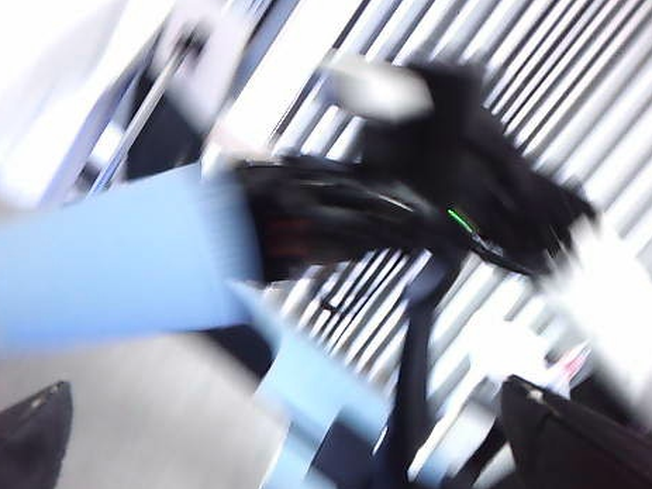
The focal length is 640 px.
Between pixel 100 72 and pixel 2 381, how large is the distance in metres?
0.860

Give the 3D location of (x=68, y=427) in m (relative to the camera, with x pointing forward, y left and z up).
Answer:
(0.125, 0.052, -0.037)

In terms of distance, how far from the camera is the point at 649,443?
102 mm

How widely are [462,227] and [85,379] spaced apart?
0.550 meters

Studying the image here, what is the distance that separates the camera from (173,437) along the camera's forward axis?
0.764 metres

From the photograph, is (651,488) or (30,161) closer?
(651,488)

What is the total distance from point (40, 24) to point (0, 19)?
0.089 m

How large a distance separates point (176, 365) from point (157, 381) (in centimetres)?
6.4

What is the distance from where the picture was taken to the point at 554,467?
0.370 feet

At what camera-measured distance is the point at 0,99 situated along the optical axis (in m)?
1.124

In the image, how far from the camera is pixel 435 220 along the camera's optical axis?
368mm

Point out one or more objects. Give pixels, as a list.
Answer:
- held cup (110, 276)

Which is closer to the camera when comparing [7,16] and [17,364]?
[17,364]

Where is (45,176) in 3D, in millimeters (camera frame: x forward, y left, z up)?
(1439, 641, 155)

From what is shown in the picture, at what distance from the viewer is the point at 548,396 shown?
119 millimetres

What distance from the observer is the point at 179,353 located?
0.939m

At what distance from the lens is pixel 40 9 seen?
1.051 m

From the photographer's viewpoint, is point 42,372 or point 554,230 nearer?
point 554,230
